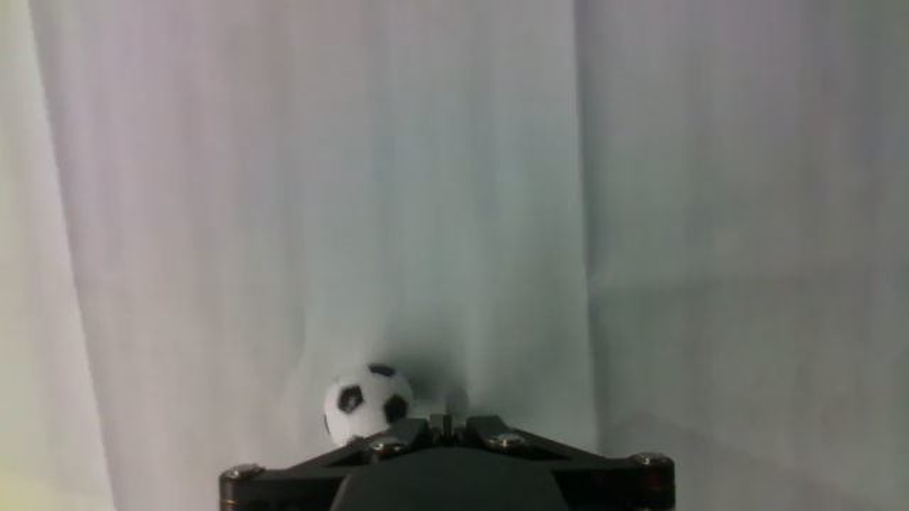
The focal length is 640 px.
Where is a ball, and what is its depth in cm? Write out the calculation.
Location: (371, 392)
Edges: (324, 421), (405, 380)
Size in pixels = √((405 − 324)² + (421 − 380)²) = 91 px
Real size ≈ 3.5 cm
Distance from the camera = focal length × real size / size in pixels = 640 × 3.5 / 91 = 24.6 cm
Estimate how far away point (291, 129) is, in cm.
25.4
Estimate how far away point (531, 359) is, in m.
0.26
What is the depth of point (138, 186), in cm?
26.6
